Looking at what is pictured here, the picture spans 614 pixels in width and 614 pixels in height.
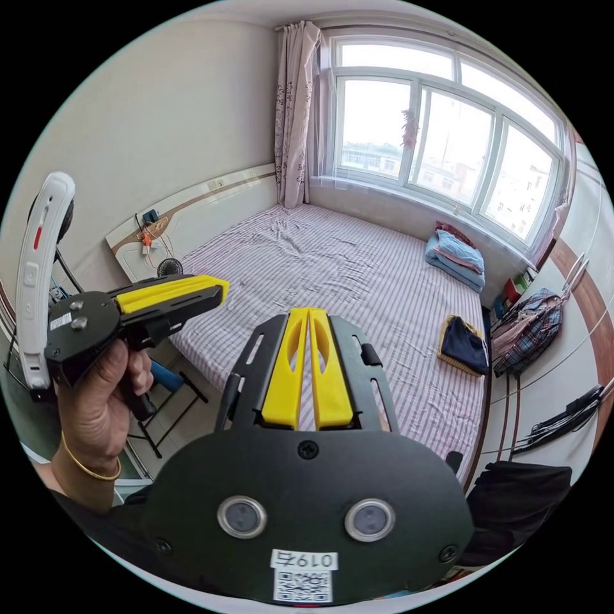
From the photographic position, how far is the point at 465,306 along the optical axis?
0.983 meters

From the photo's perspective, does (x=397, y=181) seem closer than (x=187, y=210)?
No

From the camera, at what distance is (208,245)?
4.569ft

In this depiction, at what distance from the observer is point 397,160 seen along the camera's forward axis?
4.347 feet

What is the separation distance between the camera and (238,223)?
1.615 m

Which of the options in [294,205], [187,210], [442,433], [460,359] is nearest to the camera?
[442,433]

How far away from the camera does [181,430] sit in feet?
3.186

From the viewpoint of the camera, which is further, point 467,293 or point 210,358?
point 467,293

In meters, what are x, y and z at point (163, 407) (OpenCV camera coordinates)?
(-1.215, 0.808, 1.059)

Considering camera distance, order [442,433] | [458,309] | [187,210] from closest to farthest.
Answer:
[442,433]
[458,309]
[187,210]

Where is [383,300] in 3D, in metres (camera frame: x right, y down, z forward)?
(0.452, -0.060, 1.031)

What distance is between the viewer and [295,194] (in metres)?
1.759

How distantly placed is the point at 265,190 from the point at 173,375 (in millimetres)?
1918

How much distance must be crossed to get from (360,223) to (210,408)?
7.047ft

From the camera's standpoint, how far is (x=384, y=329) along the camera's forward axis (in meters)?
0.907

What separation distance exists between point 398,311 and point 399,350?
259mm

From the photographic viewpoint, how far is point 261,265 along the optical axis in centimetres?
124.3

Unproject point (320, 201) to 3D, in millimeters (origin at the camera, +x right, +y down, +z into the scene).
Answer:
(137, -1260, 1866)

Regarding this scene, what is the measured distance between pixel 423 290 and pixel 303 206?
1.615 metres

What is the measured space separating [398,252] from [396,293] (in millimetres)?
506

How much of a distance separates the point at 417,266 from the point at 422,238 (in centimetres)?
56.3

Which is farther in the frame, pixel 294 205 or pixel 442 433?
pixel 294 205

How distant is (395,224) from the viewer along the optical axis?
5.266 feet
